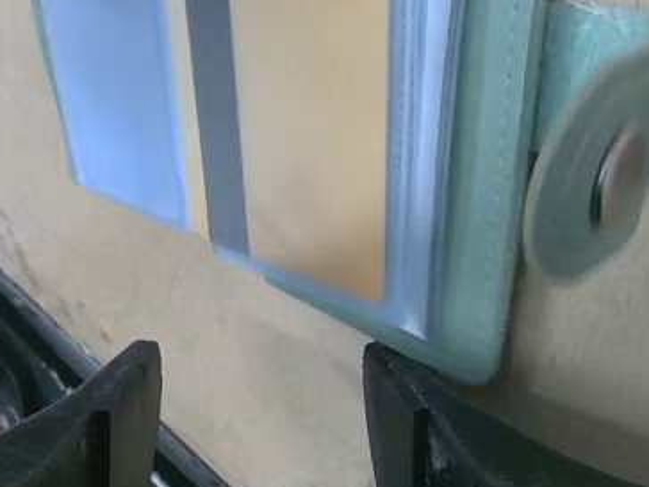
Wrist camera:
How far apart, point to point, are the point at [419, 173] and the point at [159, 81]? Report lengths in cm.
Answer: Around 7.3 cm.
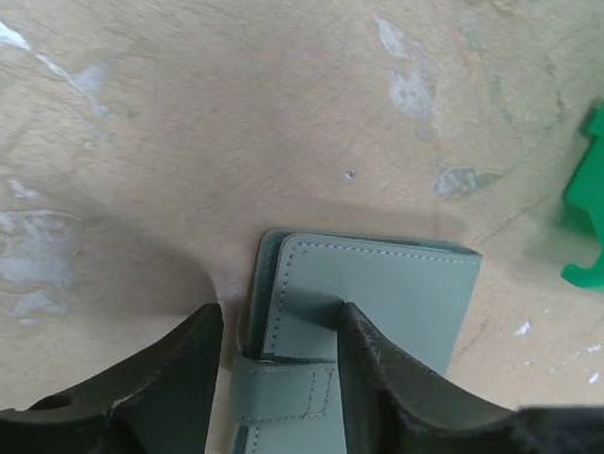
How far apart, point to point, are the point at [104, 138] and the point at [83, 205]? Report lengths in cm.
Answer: Around 2.0 cm.
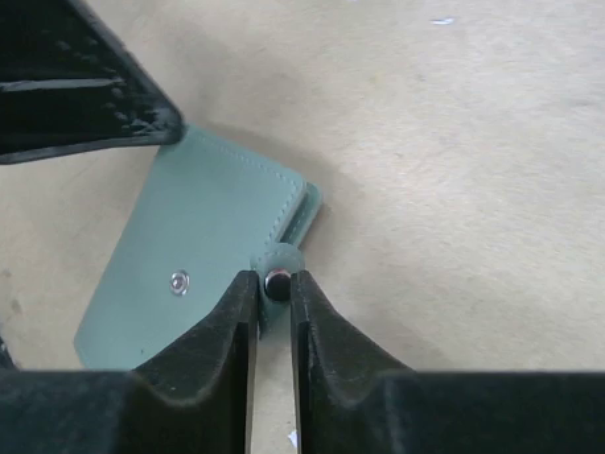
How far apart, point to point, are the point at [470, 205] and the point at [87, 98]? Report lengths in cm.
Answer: Around 13.0 cm.
